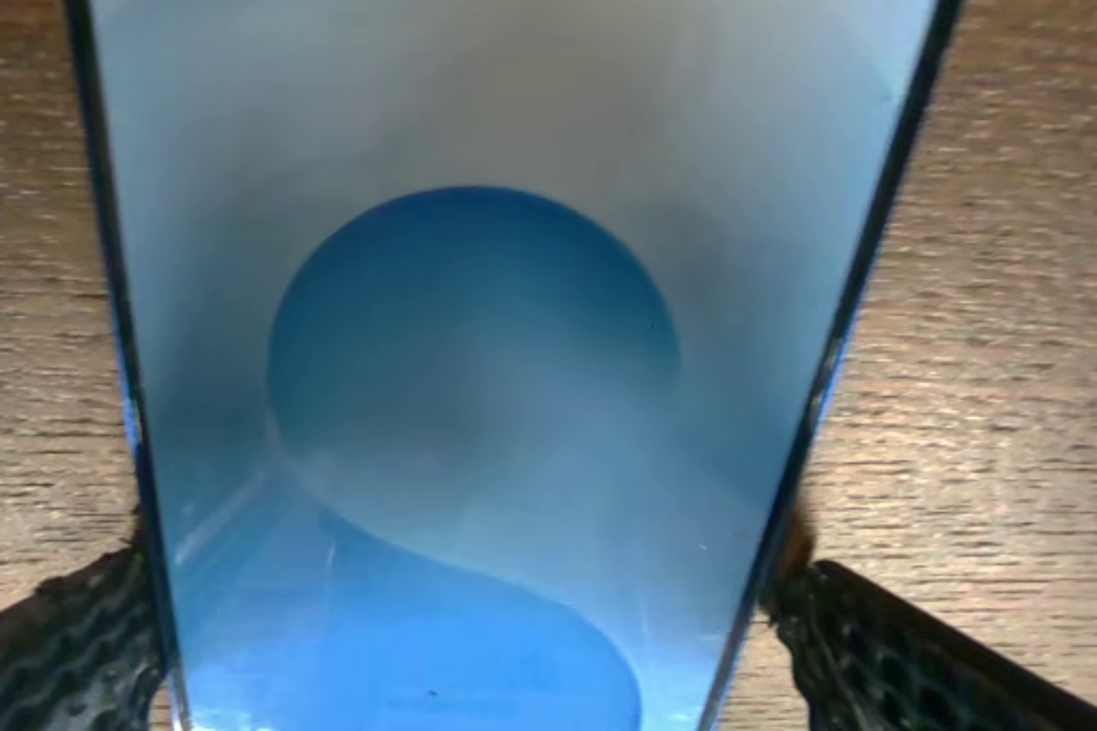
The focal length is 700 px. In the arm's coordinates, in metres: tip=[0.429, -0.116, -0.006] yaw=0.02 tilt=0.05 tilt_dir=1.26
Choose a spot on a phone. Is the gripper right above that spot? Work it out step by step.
Phone: at (497, 183)
Where the gripper would land: (485, 593)
Offset right in the picture ≈ 0.001 m
Offset up in the picture ≈ 0.056 m
Picture right, in the arm's axes = (cos(yaw), sin(yaw)) = (cos(0.02), sin(0.02)) = (1.000, 0.020)
Picture up, in the arm's axes = (-sin(yaw), cos(yaw)) = (-0.020, 1.000)
Move = offset right × picture right + offset up × picture up = 0.001 × (1.000, 0.020) + 0.056 × (-0.020, 1.000) = (0.000, 0.056) m
Target = tip + move = (0.429, -0.116) + (0.000, 0.056) = (0.429, -0.060) m
Distance to move = √(0.000² + 0.056²) = 0.056 m
Lined up (within 0.02 m)? 0.056 ≥ 0.02, so no
